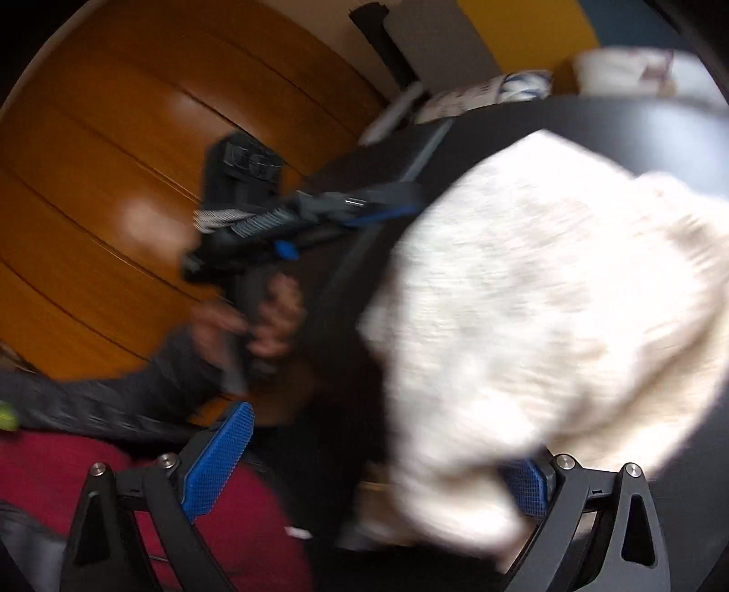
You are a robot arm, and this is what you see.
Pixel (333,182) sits 795 millimetres from the camera.
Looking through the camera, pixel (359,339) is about 349 millimetres away.
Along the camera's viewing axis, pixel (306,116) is 1030 millimetres out.
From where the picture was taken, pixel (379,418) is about 267 millimetres away.
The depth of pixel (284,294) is 235 millimetres.
